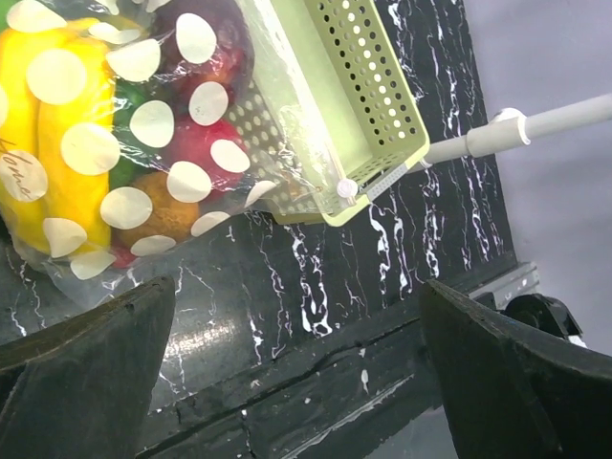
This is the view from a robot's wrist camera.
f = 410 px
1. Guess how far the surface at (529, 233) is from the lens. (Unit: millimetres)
From the lens, the surface at (529, 233) is about 820 mm away.
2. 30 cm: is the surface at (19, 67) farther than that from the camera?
No.
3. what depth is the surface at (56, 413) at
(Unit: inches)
The camera sees the surface at (56, 413) at a depth of 3.0 in.
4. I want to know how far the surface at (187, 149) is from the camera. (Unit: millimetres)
From where the picture was taken, the surface at (187, 149) is about 263 mm away.
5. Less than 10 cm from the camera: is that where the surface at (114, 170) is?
No.
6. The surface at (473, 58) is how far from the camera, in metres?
The surface at (473, 58) appears at a camera distance of 0.782 m.
